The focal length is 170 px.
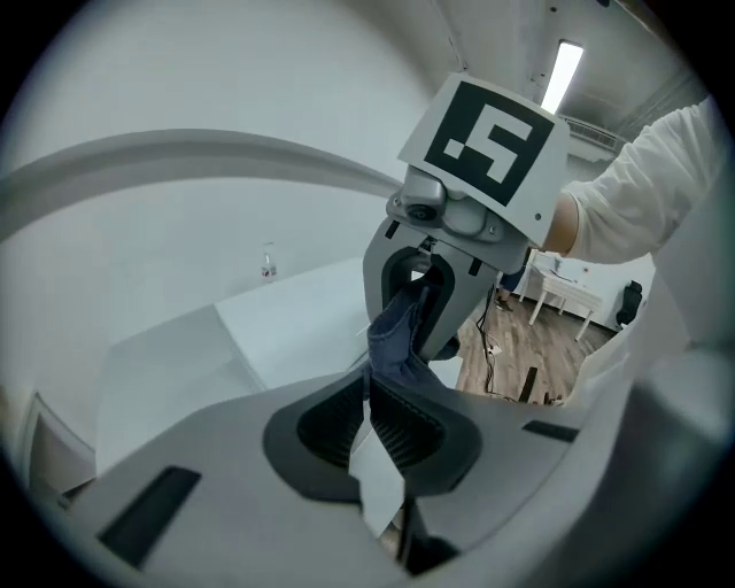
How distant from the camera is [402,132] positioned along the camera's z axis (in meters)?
1.321

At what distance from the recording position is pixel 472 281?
0.374 feet

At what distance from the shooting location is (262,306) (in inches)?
10.63

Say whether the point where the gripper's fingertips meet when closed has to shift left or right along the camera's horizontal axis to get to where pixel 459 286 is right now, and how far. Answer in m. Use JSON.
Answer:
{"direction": "right", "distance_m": 0.060}

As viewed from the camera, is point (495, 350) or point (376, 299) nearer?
point (376, 299)

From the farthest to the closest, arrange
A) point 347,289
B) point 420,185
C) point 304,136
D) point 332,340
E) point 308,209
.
point 308,209
point 304,136
point 347,289
point 332,340
point 420,185

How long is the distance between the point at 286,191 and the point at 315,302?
86.2 centimetres

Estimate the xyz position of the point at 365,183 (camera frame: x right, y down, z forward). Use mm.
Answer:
(-8, -935, 1343)

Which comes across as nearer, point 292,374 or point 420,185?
point 420,185

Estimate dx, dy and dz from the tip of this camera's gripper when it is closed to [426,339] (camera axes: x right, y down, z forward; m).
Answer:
(0.038, -0.017, 0.018)

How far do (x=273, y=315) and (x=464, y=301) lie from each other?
258mm

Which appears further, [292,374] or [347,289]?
[347,289]

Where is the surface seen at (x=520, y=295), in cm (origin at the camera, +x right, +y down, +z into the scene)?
(314.8, 7.4, 286.1)

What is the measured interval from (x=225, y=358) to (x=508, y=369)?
2329 millimetres

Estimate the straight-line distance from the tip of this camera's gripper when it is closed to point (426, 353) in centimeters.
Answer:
4.4

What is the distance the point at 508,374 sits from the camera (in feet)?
4.666

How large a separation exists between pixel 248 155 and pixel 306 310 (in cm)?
87.8

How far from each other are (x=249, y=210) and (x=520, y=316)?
12.154 ft

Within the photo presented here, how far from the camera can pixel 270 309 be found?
264mm

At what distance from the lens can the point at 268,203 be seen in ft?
2.550

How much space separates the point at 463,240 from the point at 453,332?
6.8 centimetres

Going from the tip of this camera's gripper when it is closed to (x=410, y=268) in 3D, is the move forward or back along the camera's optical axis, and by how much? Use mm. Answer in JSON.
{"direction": "forward", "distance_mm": 34}

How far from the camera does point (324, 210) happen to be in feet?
3.601

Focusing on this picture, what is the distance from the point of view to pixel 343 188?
1.172 m

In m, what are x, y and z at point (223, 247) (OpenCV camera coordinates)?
(-0.671, -0.209, 0.664)

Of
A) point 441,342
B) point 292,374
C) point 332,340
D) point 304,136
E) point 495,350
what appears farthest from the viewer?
point 495,350

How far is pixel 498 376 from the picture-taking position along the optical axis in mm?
1415
